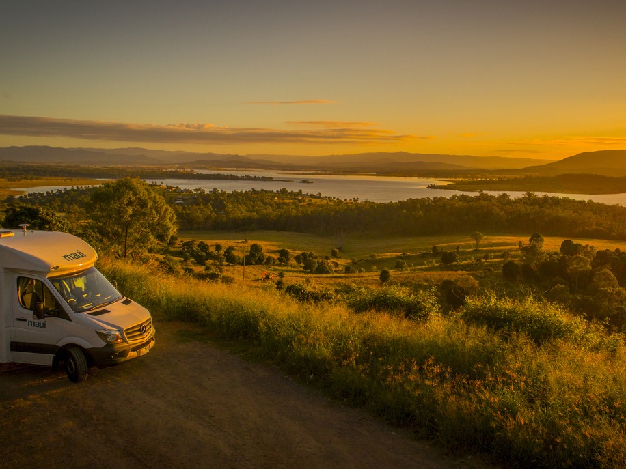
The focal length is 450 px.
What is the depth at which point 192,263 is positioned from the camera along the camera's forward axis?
59.6m

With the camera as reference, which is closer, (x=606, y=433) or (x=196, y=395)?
(x=606, y=433)

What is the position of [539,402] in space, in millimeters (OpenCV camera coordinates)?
(3132, 2325, 5956)

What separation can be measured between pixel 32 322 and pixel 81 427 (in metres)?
2.55

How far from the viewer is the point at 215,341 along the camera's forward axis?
34.6 ft

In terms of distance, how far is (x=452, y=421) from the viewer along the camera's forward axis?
598cm

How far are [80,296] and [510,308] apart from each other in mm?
9274

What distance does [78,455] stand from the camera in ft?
19.4

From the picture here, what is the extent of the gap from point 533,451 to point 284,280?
4591cm

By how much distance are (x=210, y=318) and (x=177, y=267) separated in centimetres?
2621

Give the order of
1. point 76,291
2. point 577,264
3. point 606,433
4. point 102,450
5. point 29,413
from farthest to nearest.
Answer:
1. point 577,264
2. point 76,291
3. point 29,413
4. point 102,450
5. point 606,433

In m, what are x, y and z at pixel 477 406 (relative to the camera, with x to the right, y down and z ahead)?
(2.26, 2.36, 5.99)

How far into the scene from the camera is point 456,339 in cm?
847

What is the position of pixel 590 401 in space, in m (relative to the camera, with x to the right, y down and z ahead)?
(3.76, 2.27, 5.77)

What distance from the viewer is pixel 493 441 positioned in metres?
5.63

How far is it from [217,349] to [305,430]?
13.5ft

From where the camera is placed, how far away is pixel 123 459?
578 centimetres

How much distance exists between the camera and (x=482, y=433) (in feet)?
18.8

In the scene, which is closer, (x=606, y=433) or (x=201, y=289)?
(x=606, y=433)

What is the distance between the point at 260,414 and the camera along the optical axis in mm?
6896

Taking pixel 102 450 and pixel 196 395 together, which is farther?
pixel 196 395

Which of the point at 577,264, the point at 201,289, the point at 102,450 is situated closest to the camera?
the point at 102,450

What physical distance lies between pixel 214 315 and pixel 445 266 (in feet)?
202
